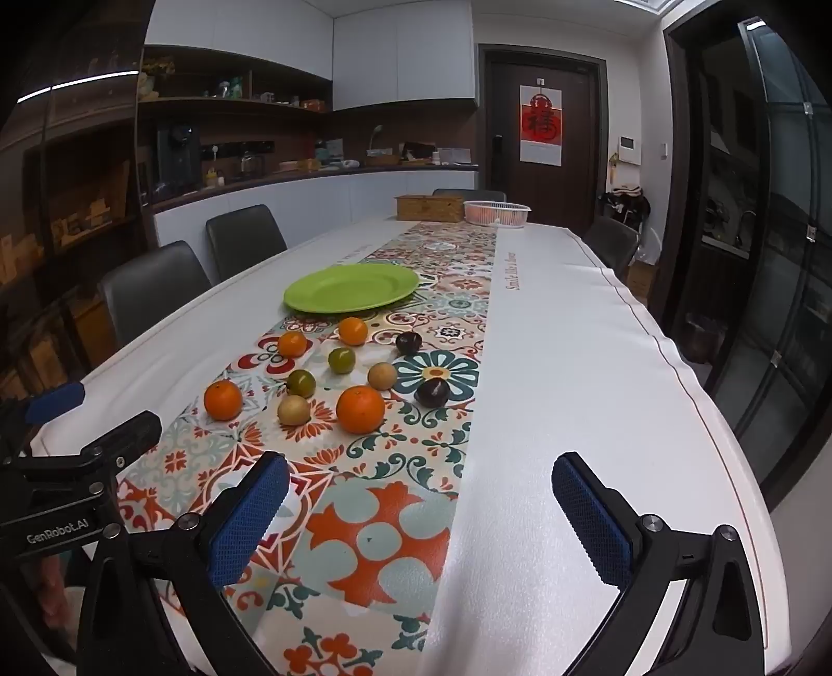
In this image, the depth of the white basket is roughly one hundred six centimetres.
Between the green plate and the wicker box at (x=411, y=207), the one more in the foreground is the green plate.
A grasp on the orange at (x=359, y=409) requires a jaw opening of about four centimetres.
Looking through the camera, the orange at (x=359, y=409) is about twenty-four centimetres away.
